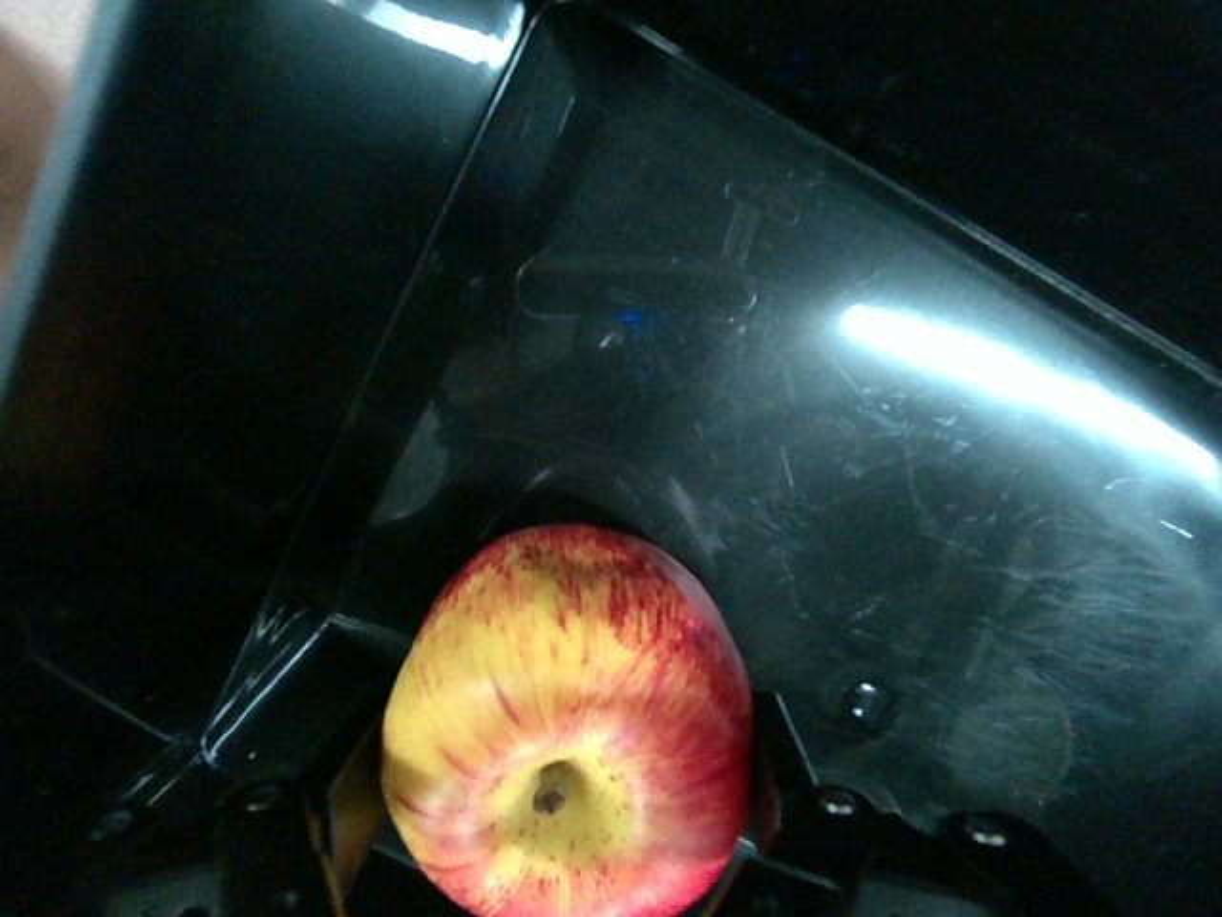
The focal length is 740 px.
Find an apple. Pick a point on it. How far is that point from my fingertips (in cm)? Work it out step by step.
Where the fingertips would meet: at (570, 746), depth ≈ 16.4 cm
Apple: at (566, 726), depth ≈ 12.3 cm
Forward = object depth − fingertip depth = 12.3 − 16.4 = -4.1 cm
Right of the fingertips ≈ 0.2 cm
Down from the fingertips ≈ -1.9 cm
Distance = √(forward² + right² + down²) = √((-4.1)² + 0.2² + (-1.9)²) = 4.5 cm
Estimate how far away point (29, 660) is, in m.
0.110
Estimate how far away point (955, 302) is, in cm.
16.7
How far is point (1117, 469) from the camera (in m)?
0.175
